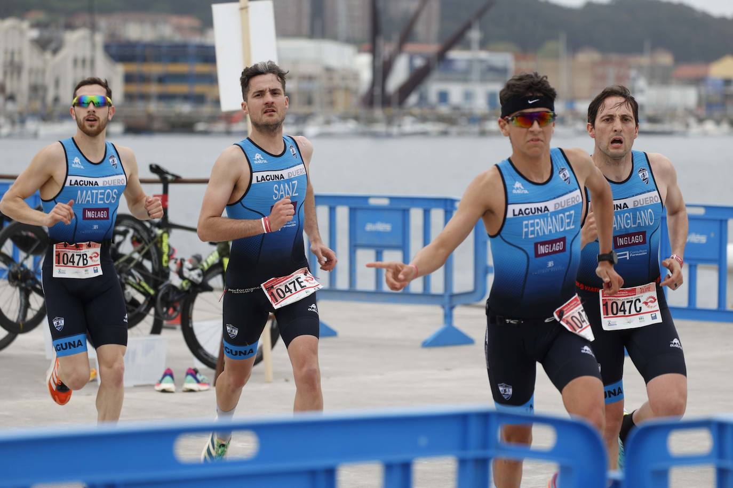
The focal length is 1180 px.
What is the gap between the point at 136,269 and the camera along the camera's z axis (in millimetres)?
9695

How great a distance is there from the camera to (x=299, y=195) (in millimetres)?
6078

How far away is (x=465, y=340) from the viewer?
36.2ft

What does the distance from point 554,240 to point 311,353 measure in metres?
1.50

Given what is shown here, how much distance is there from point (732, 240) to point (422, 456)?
3760cm

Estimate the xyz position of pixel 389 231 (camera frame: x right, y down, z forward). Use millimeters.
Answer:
(221, -122, 11469)

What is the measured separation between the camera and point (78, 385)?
6.26 meters

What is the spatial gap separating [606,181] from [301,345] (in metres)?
1.67

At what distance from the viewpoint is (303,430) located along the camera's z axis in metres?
2.96

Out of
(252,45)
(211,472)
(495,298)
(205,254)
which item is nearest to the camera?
(211,472)

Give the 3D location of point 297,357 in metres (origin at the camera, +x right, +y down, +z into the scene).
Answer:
(-0.33, 0.56, 5.75)

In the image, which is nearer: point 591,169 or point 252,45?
point 591,169

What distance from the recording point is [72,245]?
21.0 ft

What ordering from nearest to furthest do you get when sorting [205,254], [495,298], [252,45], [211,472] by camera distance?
[211,472] → [495,298] → [252,45] → [205,254]

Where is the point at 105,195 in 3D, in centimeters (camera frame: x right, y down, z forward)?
(-142, -26, 643)

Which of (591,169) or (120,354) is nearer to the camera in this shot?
(591,169)

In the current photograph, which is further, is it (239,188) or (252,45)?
(252,45)

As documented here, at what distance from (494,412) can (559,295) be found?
1865mm

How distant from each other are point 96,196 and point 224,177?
941mm

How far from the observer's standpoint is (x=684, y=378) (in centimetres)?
536

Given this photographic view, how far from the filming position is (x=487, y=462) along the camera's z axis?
319 cm

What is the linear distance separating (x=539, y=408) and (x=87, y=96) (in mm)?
3721

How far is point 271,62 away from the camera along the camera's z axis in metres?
6.34
